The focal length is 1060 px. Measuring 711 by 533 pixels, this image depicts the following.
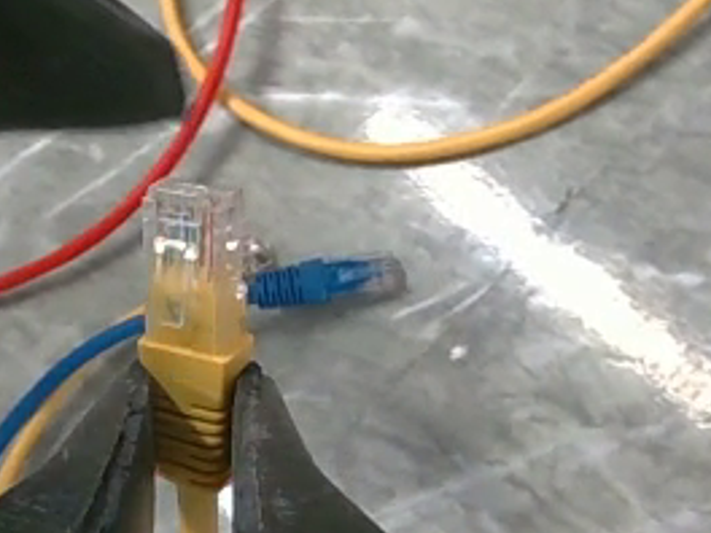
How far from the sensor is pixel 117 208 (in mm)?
374

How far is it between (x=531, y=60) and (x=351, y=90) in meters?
0.059

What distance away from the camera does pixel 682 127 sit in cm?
31.3

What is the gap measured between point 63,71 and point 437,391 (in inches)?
6.91

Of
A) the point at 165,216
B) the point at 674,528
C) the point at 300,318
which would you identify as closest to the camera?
the point at 165,216

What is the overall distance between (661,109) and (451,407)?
105mm

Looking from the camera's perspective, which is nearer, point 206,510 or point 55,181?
point 206,510

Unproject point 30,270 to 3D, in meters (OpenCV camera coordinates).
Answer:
(-0.116, 0.001, 0.369)

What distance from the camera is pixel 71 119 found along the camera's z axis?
174mm

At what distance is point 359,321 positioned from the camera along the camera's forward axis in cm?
32.9

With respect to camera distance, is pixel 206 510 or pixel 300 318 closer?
pixel 206 510

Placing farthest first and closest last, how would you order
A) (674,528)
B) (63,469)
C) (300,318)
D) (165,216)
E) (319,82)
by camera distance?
(319,82)
(300,318)
(674,528)
(165,216)
(63,469)

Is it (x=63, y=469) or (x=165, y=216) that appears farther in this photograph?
(x=165, y=216)

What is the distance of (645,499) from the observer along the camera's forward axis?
287 mm

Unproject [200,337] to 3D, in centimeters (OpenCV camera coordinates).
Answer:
(-2.0, 0.9, 13.5)

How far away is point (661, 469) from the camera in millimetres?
288

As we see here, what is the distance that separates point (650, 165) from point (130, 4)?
20.3 cm

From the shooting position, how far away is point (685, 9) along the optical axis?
0.312m

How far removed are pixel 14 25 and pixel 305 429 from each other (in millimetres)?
186

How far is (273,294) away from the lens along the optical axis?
1.070 ft

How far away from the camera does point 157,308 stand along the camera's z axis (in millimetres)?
137

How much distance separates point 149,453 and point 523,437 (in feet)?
0.635

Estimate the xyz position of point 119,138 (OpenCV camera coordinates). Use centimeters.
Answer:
(-8.7, -4.7, 38.2)
